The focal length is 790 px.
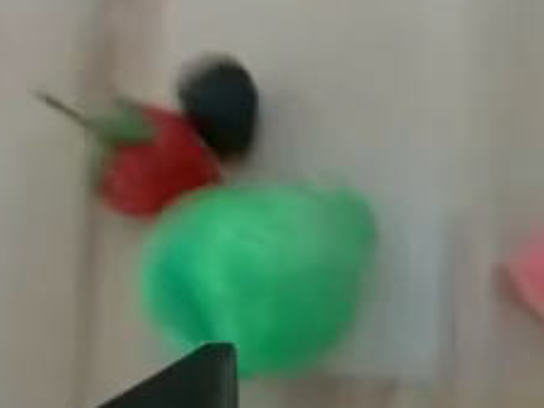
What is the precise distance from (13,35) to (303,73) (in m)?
0.089

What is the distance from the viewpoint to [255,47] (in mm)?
245

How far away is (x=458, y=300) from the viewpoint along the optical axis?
225 millimetres

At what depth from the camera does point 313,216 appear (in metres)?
0.202

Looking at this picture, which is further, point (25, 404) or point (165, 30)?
point (165, 30)

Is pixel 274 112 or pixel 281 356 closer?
pixel 281 356

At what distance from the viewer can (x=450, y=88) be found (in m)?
0.239

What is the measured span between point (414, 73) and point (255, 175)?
0.058 meters

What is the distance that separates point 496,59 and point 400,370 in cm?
10.1

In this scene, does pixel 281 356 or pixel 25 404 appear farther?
pixel 25 404

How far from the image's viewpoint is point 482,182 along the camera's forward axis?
232 millimetres

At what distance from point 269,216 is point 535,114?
0.094 m

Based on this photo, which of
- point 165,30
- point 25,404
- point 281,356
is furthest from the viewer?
point 165,30

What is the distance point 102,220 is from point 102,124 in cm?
2.8

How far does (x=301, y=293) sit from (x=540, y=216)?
3.40 inches

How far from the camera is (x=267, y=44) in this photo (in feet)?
0.804

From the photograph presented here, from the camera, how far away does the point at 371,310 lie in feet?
0.742

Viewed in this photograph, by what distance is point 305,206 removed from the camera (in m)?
0.203

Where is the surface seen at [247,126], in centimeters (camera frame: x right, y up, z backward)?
(-0.6, 2.2, -22.6)

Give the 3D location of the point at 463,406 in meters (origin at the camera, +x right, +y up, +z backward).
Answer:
(0.055, -0.059, -0.219)

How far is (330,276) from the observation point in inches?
7.59

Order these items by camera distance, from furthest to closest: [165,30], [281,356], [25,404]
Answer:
[165,30] > [25,404] > [281,356]

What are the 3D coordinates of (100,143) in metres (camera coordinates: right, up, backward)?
(-0.050, 0.018, -0.239)
